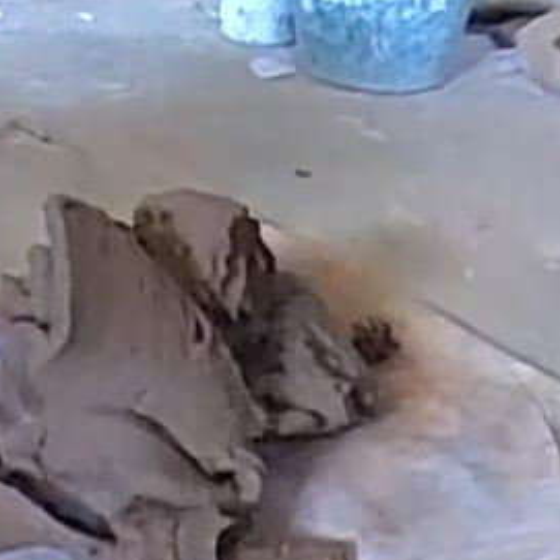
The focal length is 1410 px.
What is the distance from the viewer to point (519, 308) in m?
1.030

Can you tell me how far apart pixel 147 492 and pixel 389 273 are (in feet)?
1.313

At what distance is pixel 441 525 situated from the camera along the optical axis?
769 millimetres

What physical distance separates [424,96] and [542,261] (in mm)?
401

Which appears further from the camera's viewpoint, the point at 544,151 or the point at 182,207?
the point at 544,151

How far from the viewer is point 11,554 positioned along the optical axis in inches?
28.01

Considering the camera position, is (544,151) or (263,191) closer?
(263,191)

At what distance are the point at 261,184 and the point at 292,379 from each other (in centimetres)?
39.5

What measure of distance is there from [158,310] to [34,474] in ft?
0.344

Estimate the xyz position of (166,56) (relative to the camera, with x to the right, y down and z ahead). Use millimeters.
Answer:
(-123, -241, 1505)

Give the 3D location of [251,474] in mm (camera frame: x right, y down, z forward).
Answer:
(-15, 98, 717)

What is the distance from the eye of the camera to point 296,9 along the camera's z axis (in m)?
1.490

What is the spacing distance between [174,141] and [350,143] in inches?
6.82

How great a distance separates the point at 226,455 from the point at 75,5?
1.083 m

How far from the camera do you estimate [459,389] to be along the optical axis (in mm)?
907

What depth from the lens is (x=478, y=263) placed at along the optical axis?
1.102 metres

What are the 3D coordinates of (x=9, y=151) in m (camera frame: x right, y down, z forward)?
(-0.228, -0.108, 1.181)

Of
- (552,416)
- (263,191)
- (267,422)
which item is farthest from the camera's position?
(263,191)

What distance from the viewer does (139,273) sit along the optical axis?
0.742 meters

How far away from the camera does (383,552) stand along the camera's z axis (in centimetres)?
74.3

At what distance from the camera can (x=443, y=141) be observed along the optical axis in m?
1.354

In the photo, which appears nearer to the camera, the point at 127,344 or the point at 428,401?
the point at 127,344

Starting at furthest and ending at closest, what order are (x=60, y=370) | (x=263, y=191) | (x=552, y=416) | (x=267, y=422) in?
(x=263, y=191), (x=552, y=416), (x=267, y=422), (x=60, y=370)
